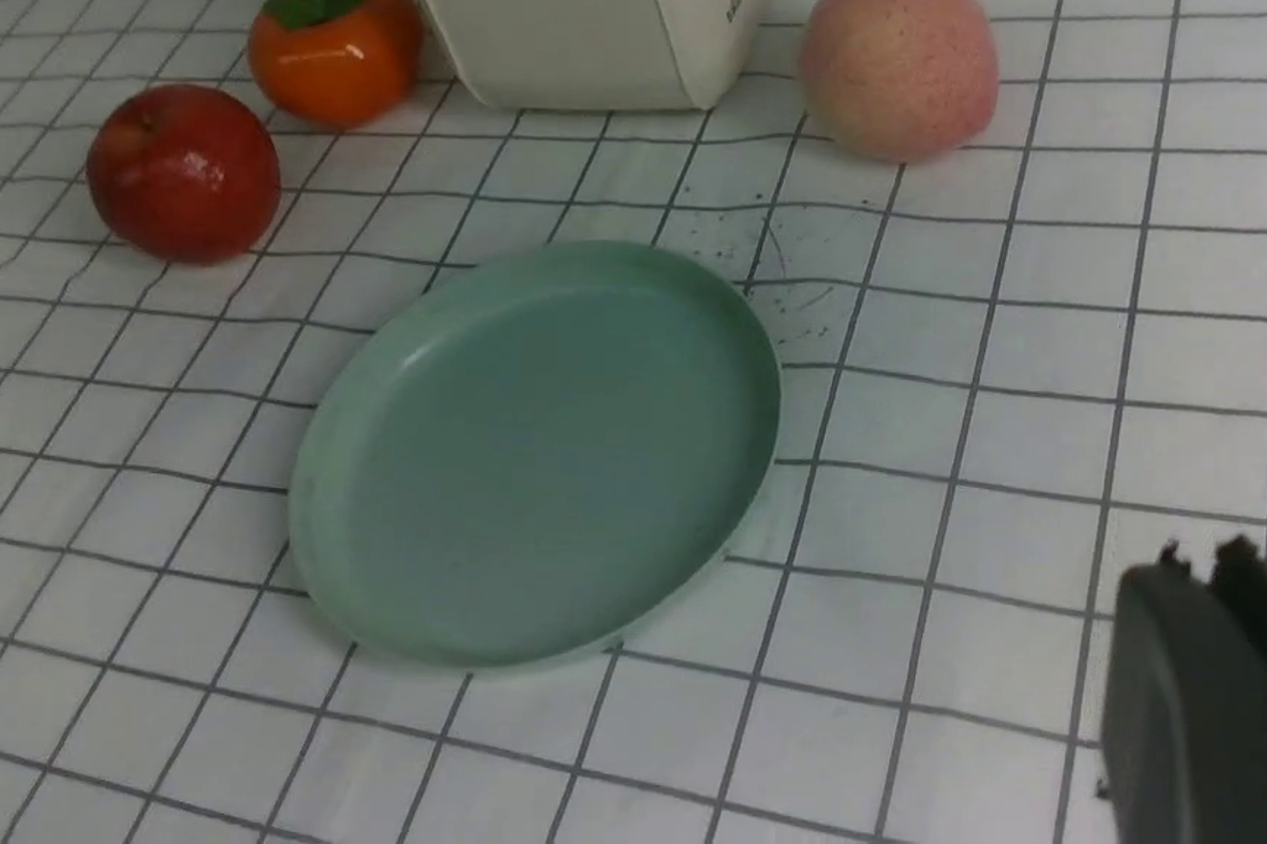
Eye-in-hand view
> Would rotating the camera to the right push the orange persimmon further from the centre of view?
yes
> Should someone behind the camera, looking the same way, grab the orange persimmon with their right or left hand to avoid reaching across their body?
left
